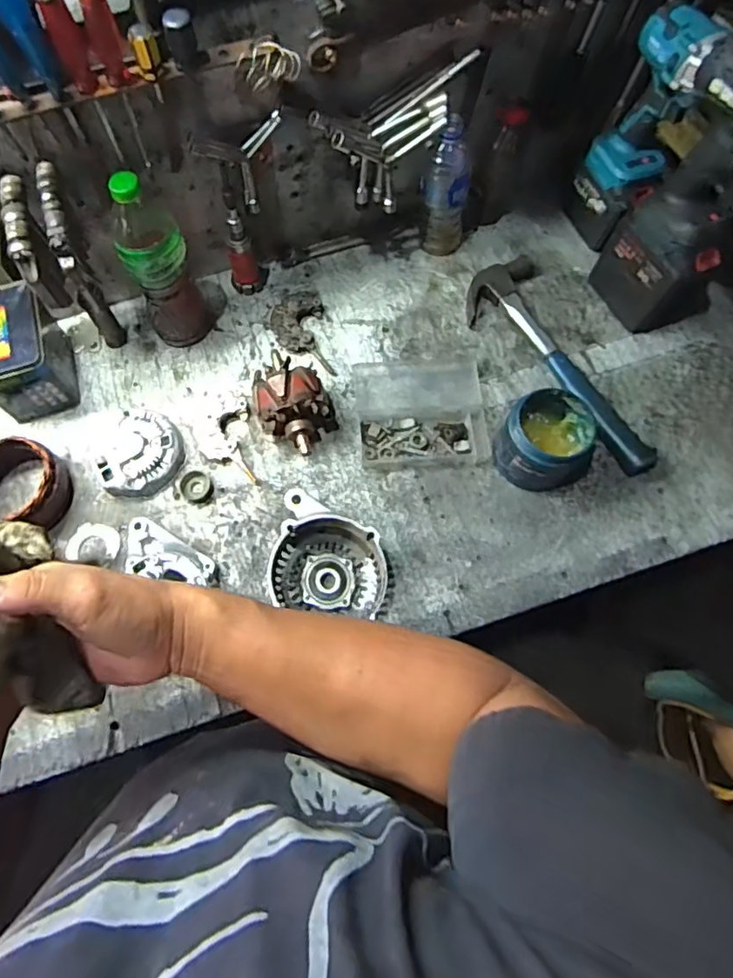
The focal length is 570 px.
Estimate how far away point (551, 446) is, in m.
0.626
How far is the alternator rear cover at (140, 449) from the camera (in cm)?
73.9
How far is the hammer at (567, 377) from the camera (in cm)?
75.9
